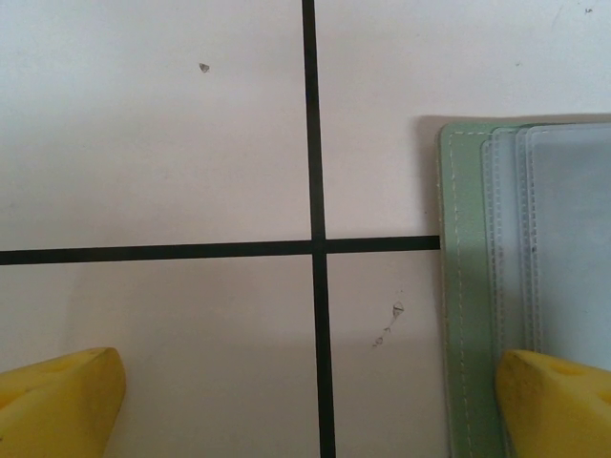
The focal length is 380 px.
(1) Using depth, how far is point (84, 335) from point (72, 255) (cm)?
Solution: Looks like 2.2 cm.
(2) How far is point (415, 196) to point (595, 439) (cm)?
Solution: Just about 6.5 cm.
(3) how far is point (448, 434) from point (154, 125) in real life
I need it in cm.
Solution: 11.7 cm or so.
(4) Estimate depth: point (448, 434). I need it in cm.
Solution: Approximately 9.6 cm.
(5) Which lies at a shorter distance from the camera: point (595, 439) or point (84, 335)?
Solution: Point (595, 439) is closest.
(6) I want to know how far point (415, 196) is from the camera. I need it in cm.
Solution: That's 10.7 cm.
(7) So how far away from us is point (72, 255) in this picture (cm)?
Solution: It's about 10.4 cm away.
